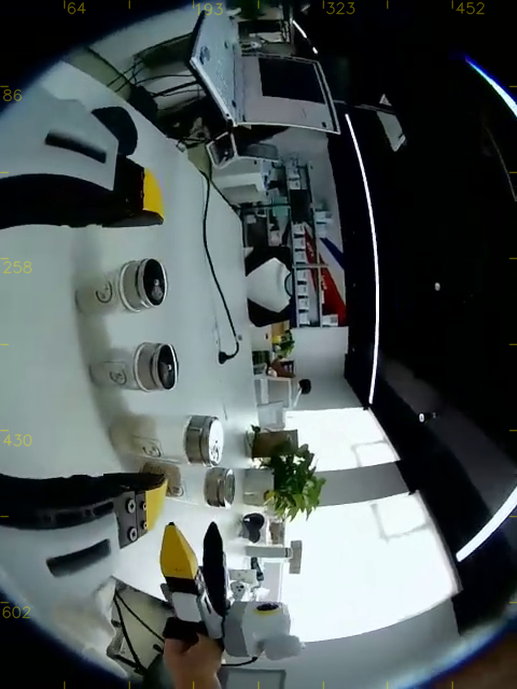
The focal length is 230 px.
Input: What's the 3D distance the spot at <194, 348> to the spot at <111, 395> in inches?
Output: 10.5 inches
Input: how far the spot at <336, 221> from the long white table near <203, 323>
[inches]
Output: 211.6 inches
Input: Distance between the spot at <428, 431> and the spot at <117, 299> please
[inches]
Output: 130.5 inches
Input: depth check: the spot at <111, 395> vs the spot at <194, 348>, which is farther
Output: the spot at <194, 348>
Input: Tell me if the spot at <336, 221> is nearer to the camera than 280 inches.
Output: yep
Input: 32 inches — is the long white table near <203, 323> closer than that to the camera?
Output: yep
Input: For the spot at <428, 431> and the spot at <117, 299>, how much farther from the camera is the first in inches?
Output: 82.5 inches
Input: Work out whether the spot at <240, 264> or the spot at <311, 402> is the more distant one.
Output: the spot at <311, 402>
